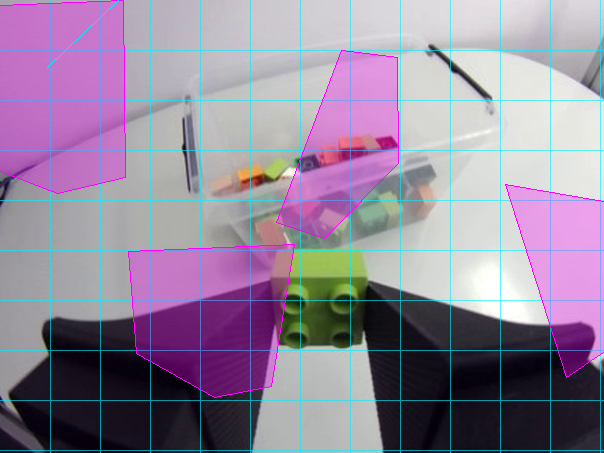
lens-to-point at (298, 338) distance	106 millimetres
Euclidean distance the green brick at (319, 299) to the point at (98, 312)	383 millimetres
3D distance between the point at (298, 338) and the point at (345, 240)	266 millimetres
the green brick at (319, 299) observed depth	101 millimetres
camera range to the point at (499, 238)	368 millimetres
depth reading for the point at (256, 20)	472 millimetres
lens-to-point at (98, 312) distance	349 millimetres
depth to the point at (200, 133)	268 millimetres
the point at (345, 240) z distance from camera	367 millimetres
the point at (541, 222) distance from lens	373 millimetres
